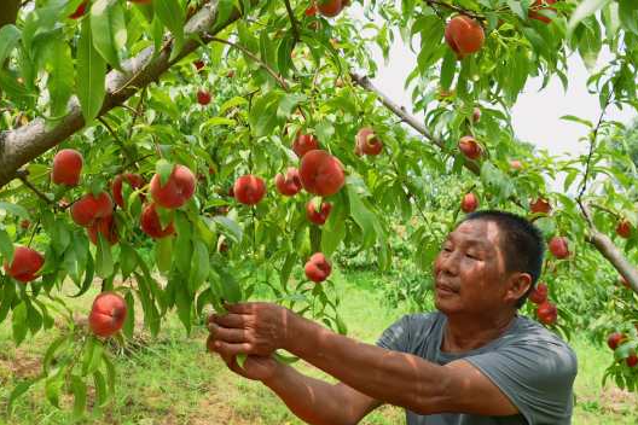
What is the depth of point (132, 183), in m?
1.176
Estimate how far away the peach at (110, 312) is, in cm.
118.9
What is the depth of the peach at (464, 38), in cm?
125.1
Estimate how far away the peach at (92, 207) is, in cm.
109.4
